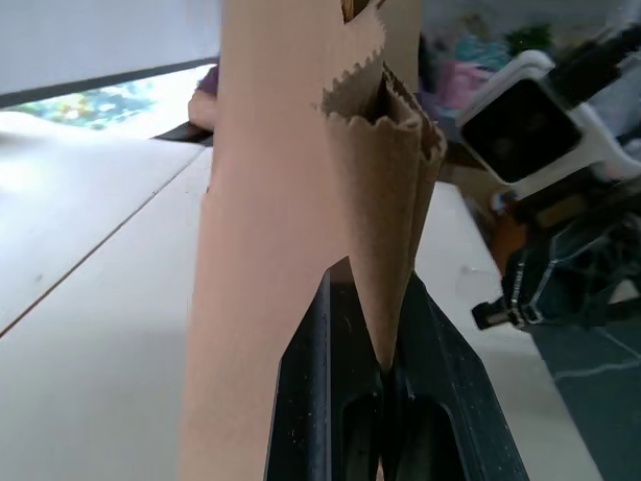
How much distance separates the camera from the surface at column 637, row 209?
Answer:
Approximately 15.2 centimeters.
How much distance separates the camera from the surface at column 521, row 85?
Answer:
Approximately 17.9 centimeters.
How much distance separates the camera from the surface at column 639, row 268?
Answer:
Approximately 14.6 centimeters.
